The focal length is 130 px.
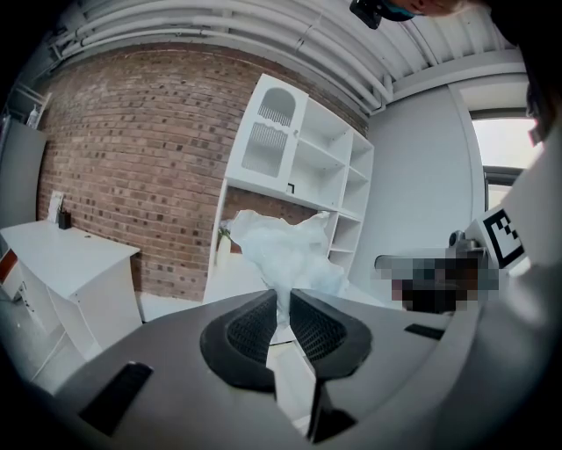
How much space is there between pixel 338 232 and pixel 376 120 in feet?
4.659

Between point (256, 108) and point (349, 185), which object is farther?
point (349, 185)

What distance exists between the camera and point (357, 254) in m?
1.213

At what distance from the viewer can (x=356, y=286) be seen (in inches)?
44.76

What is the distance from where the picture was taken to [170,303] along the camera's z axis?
2.315 feet

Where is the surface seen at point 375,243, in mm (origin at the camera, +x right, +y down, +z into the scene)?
(863, 188, 1068)

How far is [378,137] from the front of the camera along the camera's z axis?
1.117 metres

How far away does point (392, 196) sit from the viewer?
0.978m

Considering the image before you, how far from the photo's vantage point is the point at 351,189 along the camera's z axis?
103.4 centimetres

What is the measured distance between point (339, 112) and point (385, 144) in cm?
57.6

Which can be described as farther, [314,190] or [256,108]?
[314,190]

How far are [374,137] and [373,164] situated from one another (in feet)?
1.169

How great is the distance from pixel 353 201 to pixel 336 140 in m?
0.507

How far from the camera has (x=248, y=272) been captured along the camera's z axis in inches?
30.21

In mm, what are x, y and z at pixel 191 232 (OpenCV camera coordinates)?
(-578, 58, 760)

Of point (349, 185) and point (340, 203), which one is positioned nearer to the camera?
point (340, 203)

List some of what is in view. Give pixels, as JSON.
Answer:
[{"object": "white crumpled wad", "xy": [285, 250]}, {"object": "brick wall", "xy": [133, 159]}]

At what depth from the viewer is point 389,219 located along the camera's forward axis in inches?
38.54
